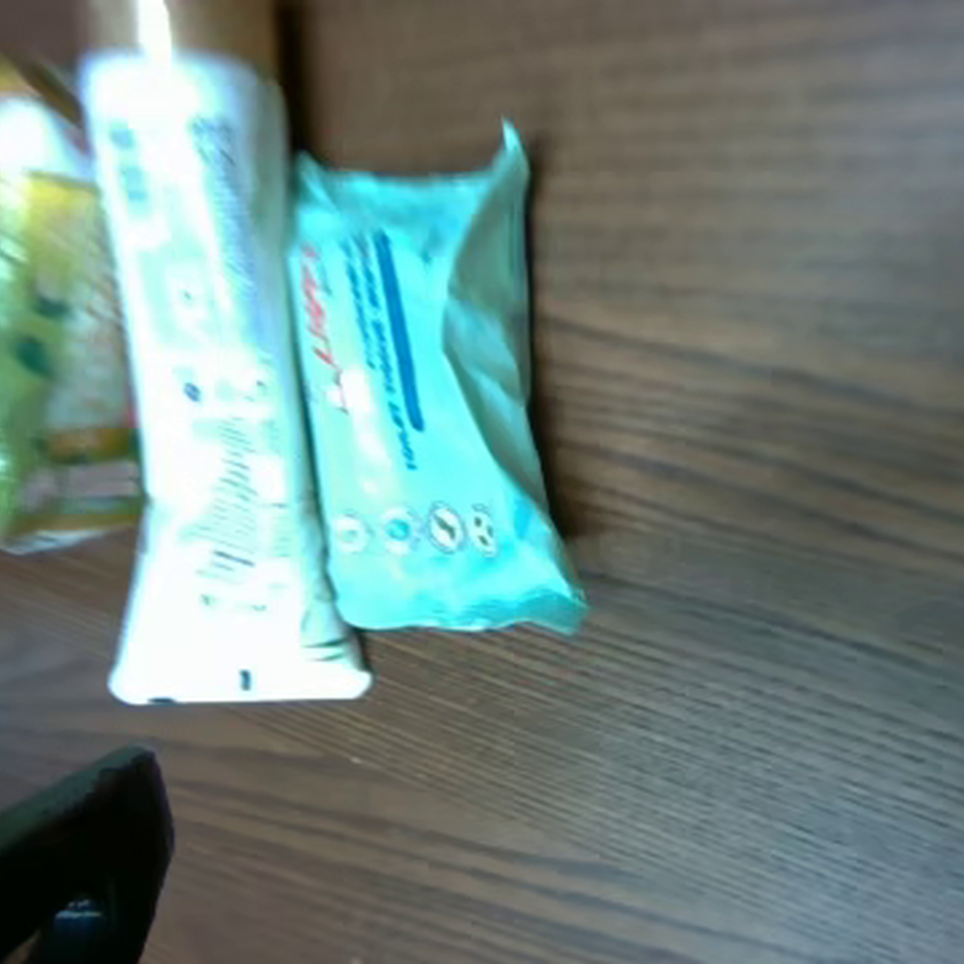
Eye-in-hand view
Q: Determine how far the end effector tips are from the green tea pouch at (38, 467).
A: 23.4 cm
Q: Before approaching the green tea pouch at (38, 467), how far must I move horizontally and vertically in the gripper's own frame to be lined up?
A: left 16.6 cm and down 3.2 cm
